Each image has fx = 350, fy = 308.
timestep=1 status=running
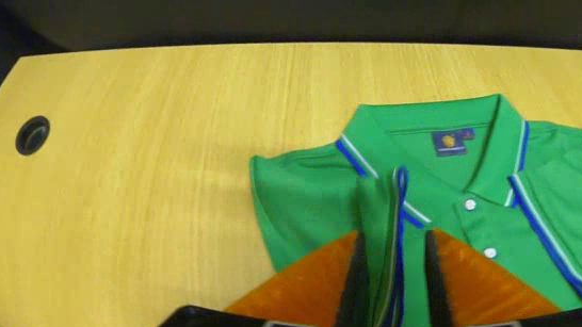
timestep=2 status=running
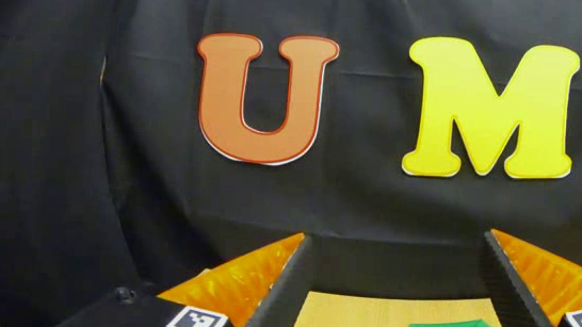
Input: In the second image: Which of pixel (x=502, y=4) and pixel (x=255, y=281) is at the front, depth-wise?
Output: pixel (x=255, y=281)
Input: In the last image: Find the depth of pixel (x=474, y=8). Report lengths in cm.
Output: 50
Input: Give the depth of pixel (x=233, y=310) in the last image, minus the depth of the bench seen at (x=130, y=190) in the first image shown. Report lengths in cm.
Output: -16
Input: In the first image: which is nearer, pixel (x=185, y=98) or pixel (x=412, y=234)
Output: pixel (x=412, y=234)
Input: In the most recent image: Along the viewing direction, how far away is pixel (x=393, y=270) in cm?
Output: 64
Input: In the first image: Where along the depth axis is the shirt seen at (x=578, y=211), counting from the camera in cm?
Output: 19
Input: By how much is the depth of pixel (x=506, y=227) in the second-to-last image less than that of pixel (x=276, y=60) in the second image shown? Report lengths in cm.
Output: 45
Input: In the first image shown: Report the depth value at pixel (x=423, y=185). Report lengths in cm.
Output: 23
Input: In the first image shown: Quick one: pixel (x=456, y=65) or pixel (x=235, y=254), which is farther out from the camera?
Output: pixel (x=456, y=65)
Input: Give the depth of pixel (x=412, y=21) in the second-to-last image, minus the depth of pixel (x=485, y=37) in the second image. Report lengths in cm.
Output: -19
